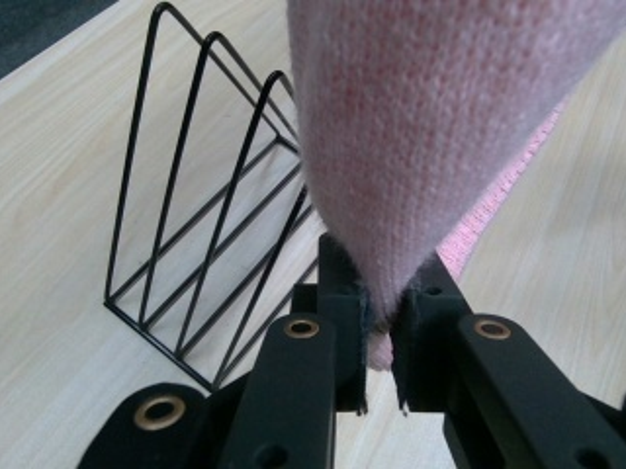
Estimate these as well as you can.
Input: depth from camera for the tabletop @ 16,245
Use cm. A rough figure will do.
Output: 31 cm
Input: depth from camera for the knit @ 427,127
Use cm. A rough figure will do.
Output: 6 cm
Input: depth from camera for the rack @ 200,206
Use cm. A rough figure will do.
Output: 34 cm
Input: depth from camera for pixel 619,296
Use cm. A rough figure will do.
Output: 34 cm
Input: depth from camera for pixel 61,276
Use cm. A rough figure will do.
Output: 30 cm
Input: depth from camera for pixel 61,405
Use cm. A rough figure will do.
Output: 26 cm
